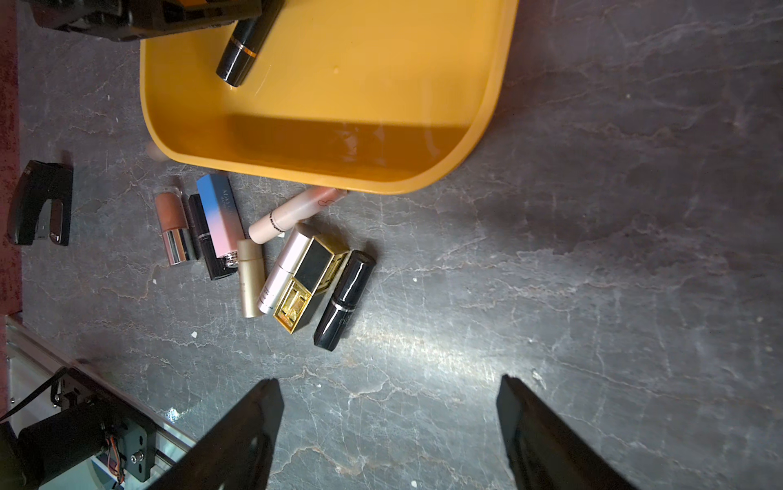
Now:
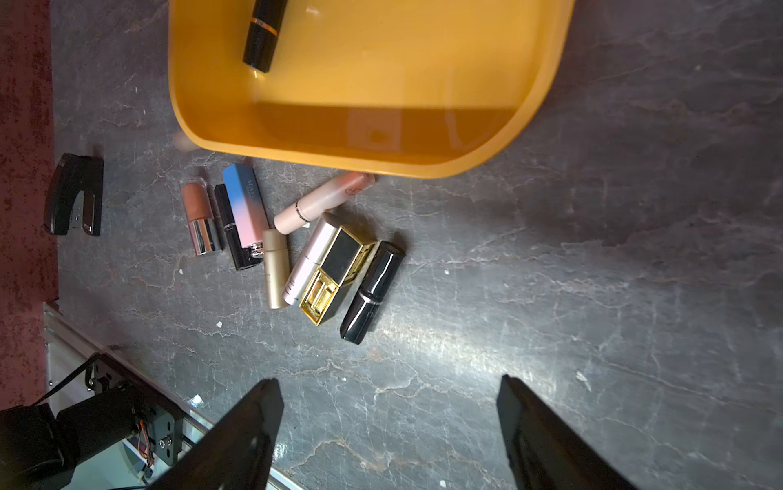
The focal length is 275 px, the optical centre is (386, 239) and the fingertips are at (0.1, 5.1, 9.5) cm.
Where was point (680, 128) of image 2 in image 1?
[614, 149]
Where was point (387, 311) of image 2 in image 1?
[360, 318]
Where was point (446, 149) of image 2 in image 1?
[412, 164]
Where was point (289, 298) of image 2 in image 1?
[264, 307]
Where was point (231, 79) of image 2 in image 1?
[205, 91]
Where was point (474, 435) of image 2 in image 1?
[442, 435]
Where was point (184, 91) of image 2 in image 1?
[156, 104]
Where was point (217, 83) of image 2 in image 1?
[190, 95]
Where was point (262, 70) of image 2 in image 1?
[236, 84]
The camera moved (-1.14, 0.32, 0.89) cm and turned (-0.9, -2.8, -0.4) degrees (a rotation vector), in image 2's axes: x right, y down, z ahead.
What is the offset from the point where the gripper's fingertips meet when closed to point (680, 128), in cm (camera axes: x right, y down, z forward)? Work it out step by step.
In image 1: (614, 149)
Lens distortion: small
Corrected for the turn = (614, 149) rotated by (0.9, 2.8, 0.4) degrees = (640, 142)
Shift in x = 640 - 680 = -40 px
Pixels from centre = 640 - 386 = 254 px
Depth = (focal length * move right - pixels from centre * move ahead) / shift = (275 * (-1.14) - 254 * 0.89) / (-40) = (-313.5 - 226.06) / (-40) = -539.56 / (-40) = 13.5 cm
Right of the camera ~ 14.5 cm
Down from the camera ~ -5.1 cm
From the fingertips = (right, down, depth) - fingertips = (14.5, -5.1, 13.5) - (0.1, 5.1, 9.5) = (14.4, -10.2, 4.0) cm
Between the fingers? no
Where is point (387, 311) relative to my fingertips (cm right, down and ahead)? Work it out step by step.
In image 1: (360, 318)
Lens distortion: small
Corrected for the turn = (360, 318) rotated by (0.9, 2.8, 0.4) degrees = (373, 313)
Shift in x = 373 - 387 = -14 px
Pixels from centre = 373 - 386 = -13 px
Depth = (focal length * move right - pixels from centre * move ahead) / shift = (275 * (-1.14) - (-13) * 0.89) / (-14) = (-313.5 - (-11.57)) / (-14) = -301.93 / (-14) = 21.6 cm
Right of the camera ~ 0.1 cm
Down from the camera ~ 5.3 cm
From the fingertips = (right, down, depth) - fingertips = (0.1, 5.3, 21.6) - (0.1, 5.1, 9.5) = (0.0, 0.2, 12.1) cm
Between the fingers? no
